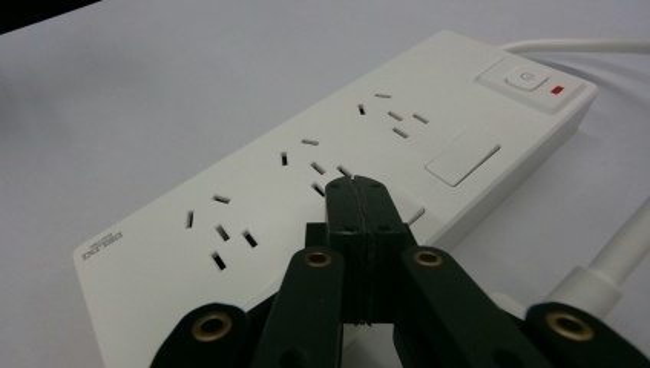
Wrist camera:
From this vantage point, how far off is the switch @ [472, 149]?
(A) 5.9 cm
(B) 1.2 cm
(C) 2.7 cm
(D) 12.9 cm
(D)
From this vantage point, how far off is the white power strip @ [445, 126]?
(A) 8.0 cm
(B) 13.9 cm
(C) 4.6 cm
(B)
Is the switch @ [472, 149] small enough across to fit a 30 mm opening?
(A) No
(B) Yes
(B)
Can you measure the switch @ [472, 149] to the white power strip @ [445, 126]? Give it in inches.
0.6 in
